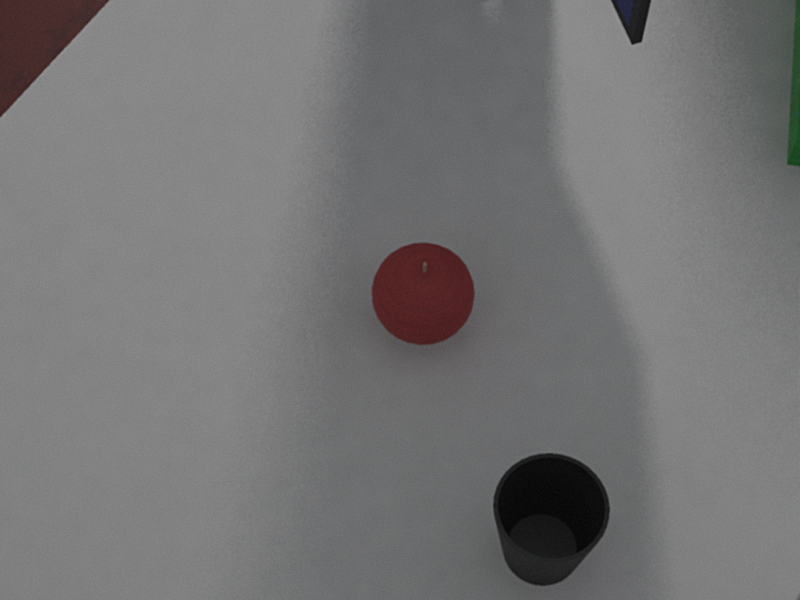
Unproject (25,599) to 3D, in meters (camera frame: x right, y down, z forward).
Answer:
(-0.254, 0.203, 1.278)

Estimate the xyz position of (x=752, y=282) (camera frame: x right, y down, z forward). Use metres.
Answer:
(0.262, -0.013, 1.402)

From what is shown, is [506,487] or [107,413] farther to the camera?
[107,413]

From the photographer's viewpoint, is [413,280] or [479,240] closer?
[413,280]

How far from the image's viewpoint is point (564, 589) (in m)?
1.288

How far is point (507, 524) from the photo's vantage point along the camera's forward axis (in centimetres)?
128.7

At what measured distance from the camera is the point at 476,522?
4.297 feet

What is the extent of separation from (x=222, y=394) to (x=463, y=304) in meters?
0.185

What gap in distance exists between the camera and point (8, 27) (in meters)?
2.429

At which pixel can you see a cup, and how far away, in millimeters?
(549,516), 1308 millimeters

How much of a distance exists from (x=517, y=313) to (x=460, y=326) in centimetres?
6.1

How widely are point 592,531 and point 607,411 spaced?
0.396 feet

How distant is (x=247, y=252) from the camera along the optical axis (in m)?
1.406

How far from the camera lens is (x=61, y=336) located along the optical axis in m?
1.371

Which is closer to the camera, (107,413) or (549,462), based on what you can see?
(549,462)

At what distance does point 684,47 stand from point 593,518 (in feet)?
1.420

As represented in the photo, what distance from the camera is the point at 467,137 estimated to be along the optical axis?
145.7 centimetres

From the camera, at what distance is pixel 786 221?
142.7cm
